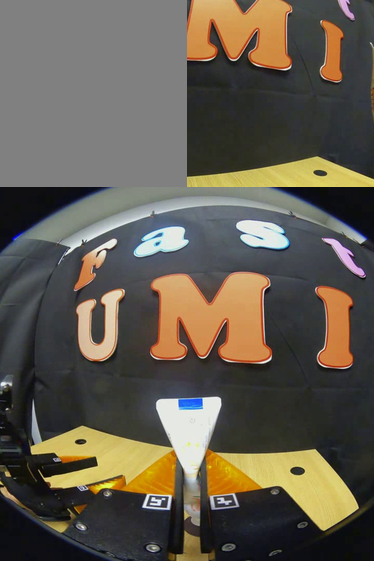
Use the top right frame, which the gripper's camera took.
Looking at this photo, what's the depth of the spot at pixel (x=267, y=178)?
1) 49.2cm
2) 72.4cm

1

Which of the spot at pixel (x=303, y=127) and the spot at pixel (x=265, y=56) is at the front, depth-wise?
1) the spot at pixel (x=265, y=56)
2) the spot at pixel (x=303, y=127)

1

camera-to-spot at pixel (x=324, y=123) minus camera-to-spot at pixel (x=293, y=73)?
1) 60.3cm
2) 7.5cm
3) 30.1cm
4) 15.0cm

4

